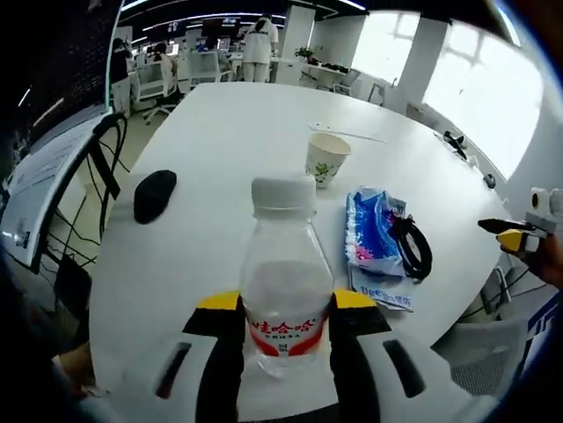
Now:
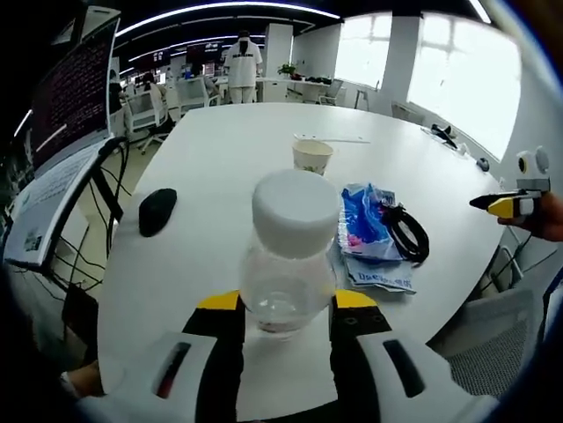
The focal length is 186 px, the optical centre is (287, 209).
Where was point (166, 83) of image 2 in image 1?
[179, 54]
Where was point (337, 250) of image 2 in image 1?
[343, 260]
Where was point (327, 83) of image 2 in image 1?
[344, 71]
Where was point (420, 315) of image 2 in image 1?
[412, 333]
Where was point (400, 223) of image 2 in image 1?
[407, 236]
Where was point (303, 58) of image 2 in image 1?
[322, 44]
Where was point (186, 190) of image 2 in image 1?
[187, 174]
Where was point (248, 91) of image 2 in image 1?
[261, 69]
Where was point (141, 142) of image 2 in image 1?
[147, 111]
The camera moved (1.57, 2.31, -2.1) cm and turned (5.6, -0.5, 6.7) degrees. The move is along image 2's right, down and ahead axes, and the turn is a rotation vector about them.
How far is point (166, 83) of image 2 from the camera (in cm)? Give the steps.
Match in image 1: (179, 54)
Lens distortion: too large to triangulate
Estimated depth ~ 221.2 cm
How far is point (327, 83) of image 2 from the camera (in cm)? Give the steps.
Match in image 1: (344, 71)
Lens distortion: too large to triangulate
Estimated depth ~ 293.1 cm
